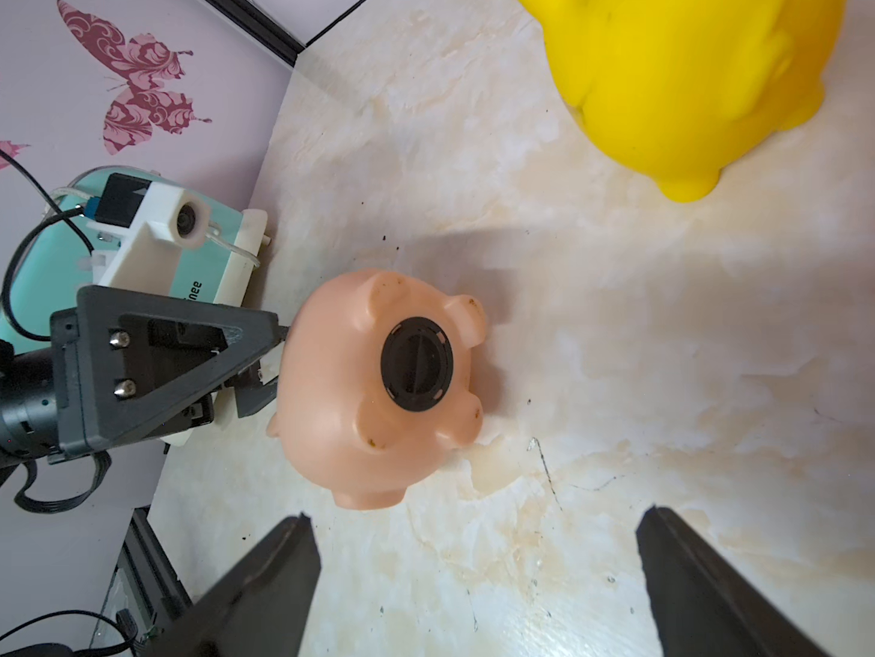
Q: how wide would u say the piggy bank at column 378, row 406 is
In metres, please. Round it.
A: approximately 0.10 m
